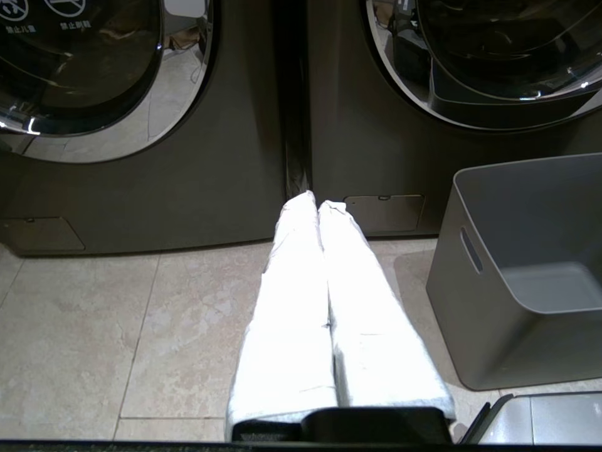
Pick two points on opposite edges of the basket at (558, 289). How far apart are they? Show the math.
Physical span ≈ 37.5 cm
Edges: (547, 158), (567, 381)
Apparent span = √((567 - 547)² + (381 - 158)²) = 224 px
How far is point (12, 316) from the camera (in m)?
0.905
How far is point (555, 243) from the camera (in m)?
0.805
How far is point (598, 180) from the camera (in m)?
0.688
